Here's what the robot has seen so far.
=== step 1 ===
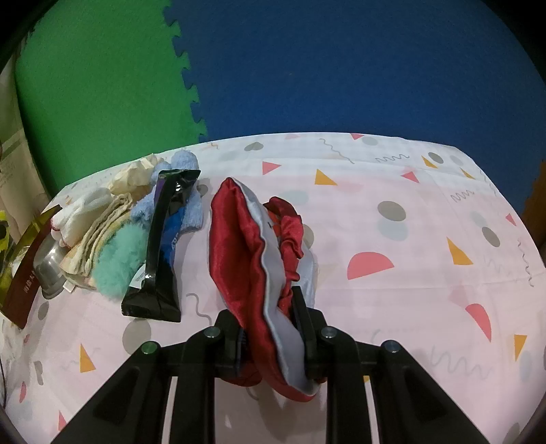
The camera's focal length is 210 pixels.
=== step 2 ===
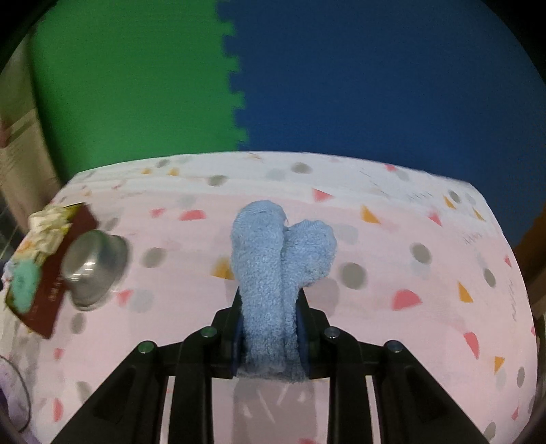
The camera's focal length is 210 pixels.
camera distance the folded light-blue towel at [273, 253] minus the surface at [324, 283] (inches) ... -3.9
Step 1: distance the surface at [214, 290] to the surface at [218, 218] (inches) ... 2.9
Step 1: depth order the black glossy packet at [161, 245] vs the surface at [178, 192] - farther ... surface at [178, 192]
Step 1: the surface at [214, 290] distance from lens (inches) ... 5.9
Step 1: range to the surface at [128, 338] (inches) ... 4.8
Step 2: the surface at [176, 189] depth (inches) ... 12.7
